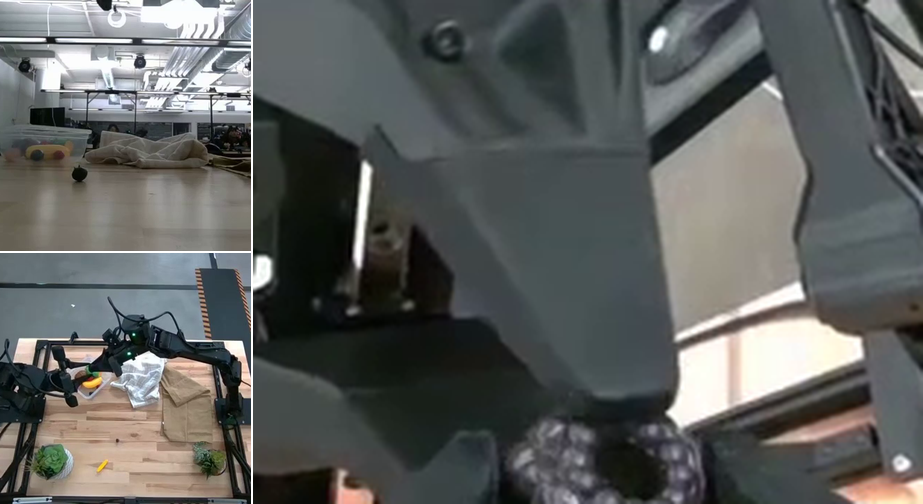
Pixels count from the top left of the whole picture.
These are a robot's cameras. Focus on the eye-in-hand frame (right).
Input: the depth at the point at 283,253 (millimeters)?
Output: roughly 142 mm
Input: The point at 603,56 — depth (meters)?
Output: roughly 0.113 m
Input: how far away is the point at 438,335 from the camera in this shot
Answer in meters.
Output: roughly 0.151 m
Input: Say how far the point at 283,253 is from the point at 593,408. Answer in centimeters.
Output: roughly 6.6 cm
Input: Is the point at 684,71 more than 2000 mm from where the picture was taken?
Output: no
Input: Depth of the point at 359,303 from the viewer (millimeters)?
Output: roughly 149 mm
